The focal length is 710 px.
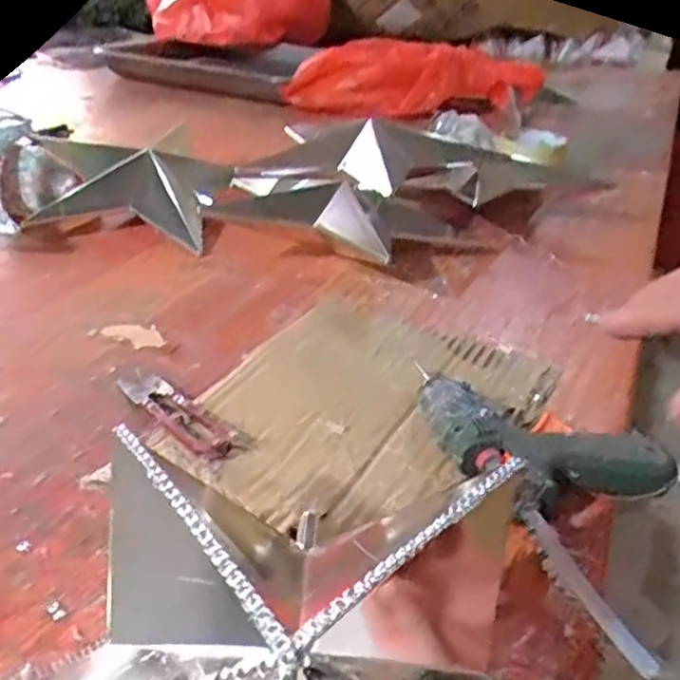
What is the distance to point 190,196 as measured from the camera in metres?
0.676

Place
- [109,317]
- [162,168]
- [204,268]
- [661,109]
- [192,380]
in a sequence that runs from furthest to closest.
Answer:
1. [661,109]
2. [162,168]
3. [204,268]
4. [109,317]
5. [192,380]

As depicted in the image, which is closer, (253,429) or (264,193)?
(253,429)

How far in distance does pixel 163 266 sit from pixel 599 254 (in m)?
0.382

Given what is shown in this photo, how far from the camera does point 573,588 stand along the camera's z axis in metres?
0.303

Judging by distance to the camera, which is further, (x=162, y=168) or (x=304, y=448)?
(x=162, y=168)

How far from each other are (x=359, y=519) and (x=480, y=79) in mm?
867

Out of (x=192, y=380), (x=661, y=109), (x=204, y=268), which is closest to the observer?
(x=192, y=380)

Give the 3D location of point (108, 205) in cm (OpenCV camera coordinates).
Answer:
(-22.0, -12.8, 67.8)

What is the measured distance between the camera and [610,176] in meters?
0.892

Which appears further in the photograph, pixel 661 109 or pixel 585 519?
pixel 661 109

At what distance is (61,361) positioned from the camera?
0.482 m

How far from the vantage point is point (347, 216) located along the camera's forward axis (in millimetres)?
598

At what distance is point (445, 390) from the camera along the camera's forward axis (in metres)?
0.401

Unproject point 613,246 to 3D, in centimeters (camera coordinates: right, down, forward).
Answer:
(24.5, -8.4, 64.1)

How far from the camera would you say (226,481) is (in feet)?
1.211

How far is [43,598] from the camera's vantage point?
1.037 ft

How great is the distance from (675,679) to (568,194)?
488 millimetres

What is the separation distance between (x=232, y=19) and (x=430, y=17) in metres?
0.472

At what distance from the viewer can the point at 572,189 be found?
0.710m

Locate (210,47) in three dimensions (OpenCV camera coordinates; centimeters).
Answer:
(-24.8, -55.8, 136.4)

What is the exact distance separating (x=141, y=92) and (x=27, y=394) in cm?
86.6

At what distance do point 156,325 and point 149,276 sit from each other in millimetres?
93
